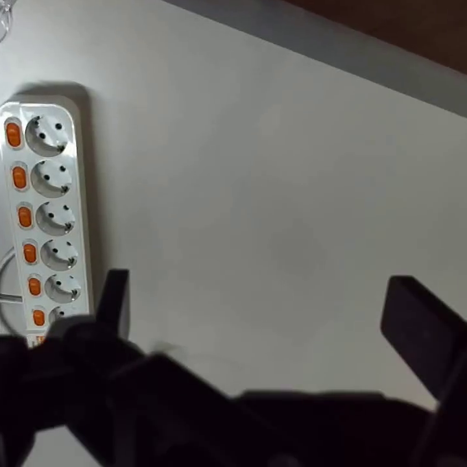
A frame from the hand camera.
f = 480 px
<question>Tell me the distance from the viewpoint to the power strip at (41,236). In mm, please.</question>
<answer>489 millimetres.</answer>
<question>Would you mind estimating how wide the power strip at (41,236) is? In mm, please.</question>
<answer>76 millimetres.</answer>
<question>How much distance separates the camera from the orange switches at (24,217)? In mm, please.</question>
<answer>478 millimetres.</answer>
